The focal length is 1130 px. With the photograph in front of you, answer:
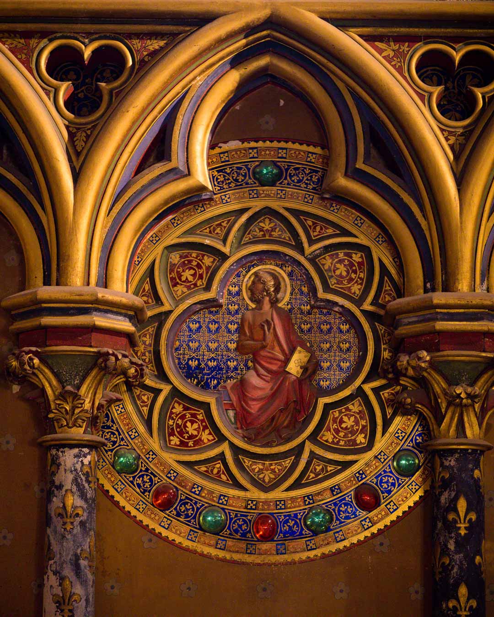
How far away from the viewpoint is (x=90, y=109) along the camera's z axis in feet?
27.5

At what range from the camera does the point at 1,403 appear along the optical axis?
816 centimetres

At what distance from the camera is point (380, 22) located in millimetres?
8305

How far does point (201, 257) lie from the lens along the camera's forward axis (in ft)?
28.0

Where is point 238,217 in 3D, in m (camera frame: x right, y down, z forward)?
(-0.06, -0.69, 8.55)

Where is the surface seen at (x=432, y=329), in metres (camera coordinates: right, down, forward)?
(1.29, 0.14, 7.85)

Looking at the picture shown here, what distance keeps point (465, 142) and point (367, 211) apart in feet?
2.84

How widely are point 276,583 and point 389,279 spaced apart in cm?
235

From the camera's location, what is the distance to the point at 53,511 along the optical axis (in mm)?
7652

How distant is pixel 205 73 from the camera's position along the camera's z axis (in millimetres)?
8328

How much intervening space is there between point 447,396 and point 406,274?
0.96 m

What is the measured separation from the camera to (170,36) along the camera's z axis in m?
8.33

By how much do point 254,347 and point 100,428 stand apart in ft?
4.16

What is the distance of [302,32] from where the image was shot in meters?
8.23

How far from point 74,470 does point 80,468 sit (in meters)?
0.04

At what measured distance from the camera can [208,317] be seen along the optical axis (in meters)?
8.44

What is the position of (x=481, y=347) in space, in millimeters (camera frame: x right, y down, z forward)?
(1629, 272, 7844)

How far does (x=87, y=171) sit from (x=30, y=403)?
173 cm
